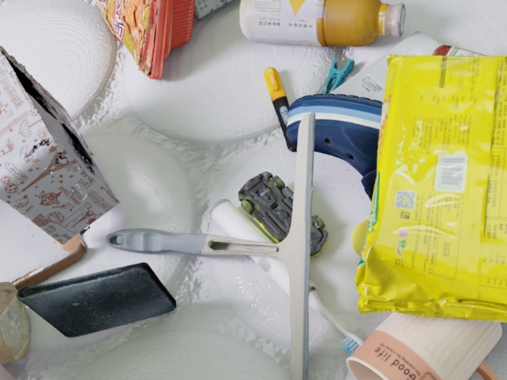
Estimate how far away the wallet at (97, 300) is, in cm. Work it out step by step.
Edge pixels: (34, 313), (164, 286)
Actual span ≈ 12.4 cm
Span in pixels = √((164 − 34)² + (313 − 286)²) = 133 px
Focal length ≈ 740 px
Distance from the camera = focal length × actual span ÷ span in pixels = 740 × 12.4 ÷ 133 = 69.0 cm
